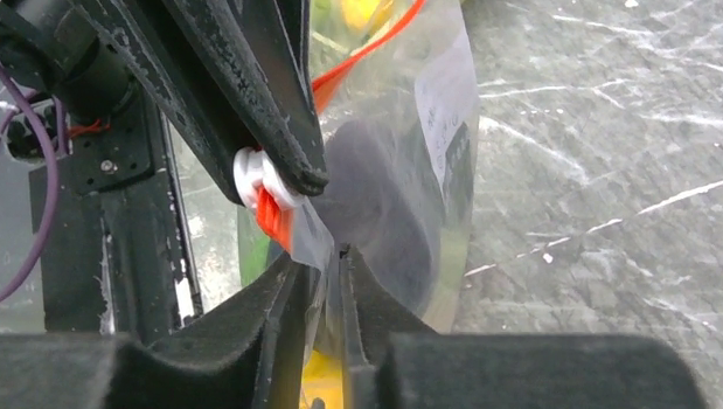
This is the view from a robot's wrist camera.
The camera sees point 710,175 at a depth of 385 millimeters.
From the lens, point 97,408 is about 32 millimeters away.
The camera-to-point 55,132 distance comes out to 464 millimeters.
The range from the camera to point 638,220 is 377 millimeters.
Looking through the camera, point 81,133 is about 453 millimeters away.
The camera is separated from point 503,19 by 466 millimeters.
